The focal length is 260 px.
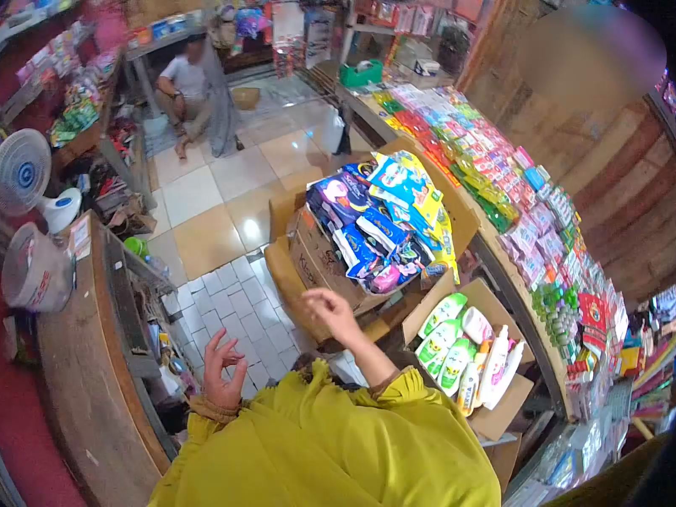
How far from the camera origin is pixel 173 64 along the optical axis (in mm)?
1284

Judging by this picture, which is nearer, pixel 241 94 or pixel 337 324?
pixel 337 324

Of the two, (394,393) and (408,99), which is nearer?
(394,393)

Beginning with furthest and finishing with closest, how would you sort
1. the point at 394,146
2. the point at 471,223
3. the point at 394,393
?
the point at 394,146, the point at 471,223, the point at 394,393

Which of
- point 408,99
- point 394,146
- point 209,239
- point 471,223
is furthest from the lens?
point 209,239

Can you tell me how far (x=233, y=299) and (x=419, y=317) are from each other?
1.014m

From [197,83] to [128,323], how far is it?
5.527 ft

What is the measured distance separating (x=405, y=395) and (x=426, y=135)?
86.1cm

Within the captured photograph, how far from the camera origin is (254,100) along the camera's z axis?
1.769 meters

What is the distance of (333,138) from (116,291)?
112.3cm

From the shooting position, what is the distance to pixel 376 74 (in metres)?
0.913

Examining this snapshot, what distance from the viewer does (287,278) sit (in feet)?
3.194

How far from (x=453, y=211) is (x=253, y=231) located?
210.0 cm

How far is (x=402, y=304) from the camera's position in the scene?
2.745ft

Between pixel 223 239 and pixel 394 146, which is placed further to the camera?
pixel 223 239

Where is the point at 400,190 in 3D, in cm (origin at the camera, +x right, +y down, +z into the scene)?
(17.9, -17.6, 70.8)

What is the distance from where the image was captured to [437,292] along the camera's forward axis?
28.45 inches

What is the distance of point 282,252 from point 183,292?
0.750 m

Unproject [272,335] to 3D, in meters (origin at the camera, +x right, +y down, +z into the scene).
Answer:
(-0.340, 0.434, 1.285)

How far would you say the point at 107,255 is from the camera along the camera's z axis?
60.4 cm

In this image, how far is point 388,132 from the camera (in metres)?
0.869

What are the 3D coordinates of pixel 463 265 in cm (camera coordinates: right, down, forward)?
(75.7, 6.9, 142.9)

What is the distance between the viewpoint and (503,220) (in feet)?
2.558
